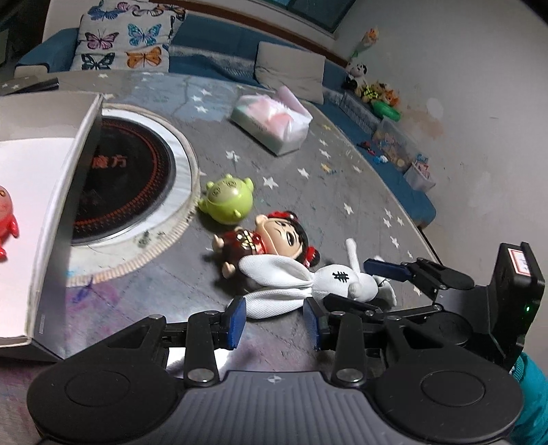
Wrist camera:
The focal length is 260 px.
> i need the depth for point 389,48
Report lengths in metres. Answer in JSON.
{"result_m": 1.78}
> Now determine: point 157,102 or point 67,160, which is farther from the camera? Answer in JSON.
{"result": "point 157,102"}
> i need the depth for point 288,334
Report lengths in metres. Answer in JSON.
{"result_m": 0.24}
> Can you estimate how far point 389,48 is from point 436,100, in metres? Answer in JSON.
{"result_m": 0.77}
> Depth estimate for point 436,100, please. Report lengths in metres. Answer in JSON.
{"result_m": 1.58}
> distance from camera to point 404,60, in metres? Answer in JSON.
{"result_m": 1.70}
